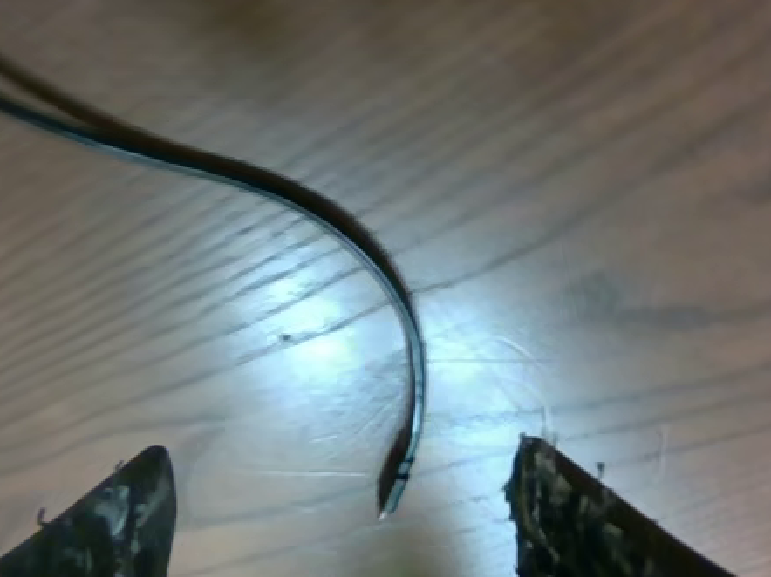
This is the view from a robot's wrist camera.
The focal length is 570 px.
To point right at the heavier-looking black curve, I need to shift 2 inches left and 2 inches up.
Along where the gripper points, the separation between its tips and the heavier-looking black curve is 3 inches.
